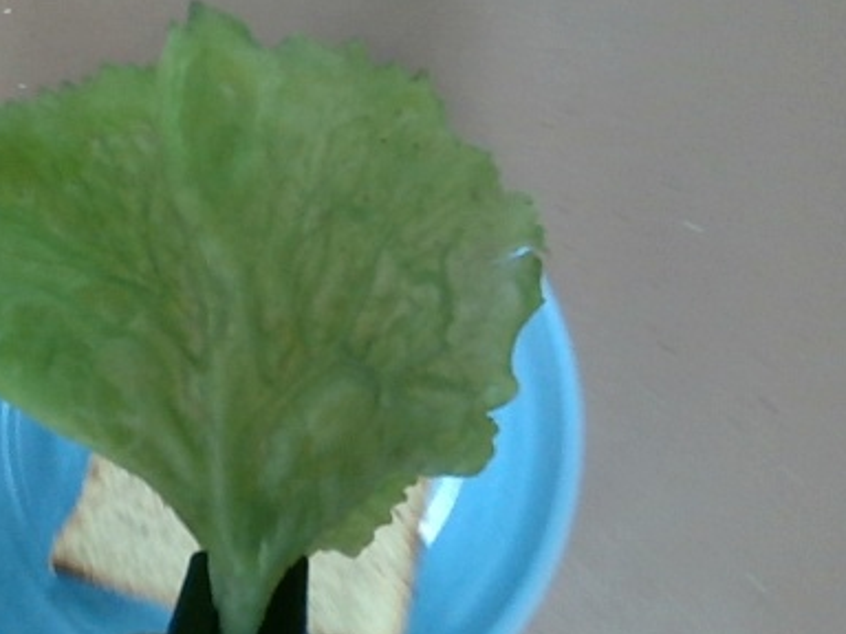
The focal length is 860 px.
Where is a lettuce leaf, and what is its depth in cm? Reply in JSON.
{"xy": [219, 340], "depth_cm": 13.9}
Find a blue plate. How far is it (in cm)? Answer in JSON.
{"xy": [514, 505], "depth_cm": 25.6}
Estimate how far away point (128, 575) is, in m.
0.258
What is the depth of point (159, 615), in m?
0.262
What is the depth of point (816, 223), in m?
0.277
